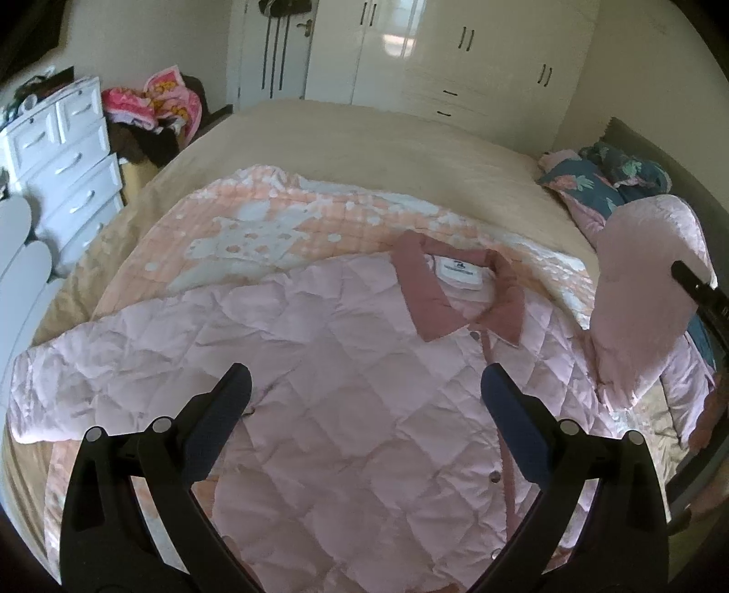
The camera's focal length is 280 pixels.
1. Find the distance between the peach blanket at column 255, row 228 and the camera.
Roughly 17.6 inches
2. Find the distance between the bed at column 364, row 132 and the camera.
Roughly 35.8 inches
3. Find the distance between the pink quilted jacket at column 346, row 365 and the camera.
Roughly 11.8 inches
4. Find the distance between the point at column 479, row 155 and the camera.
Roughly 41.2 inches
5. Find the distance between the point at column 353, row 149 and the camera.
Roughly 30.5 inches
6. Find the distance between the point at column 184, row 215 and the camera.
Roughly 17.0 inches
